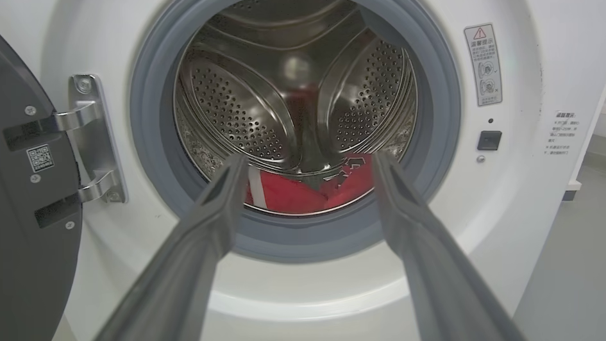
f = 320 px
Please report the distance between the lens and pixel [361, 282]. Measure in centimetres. 43.4
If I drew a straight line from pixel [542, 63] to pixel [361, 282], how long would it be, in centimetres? 32.9
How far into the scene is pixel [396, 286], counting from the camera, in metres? 0.425
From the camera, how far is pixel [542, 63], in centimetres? 27.4
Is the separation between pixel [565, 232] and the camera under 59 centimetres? Nope.
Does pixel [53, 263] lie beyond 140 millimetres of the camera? Yep.
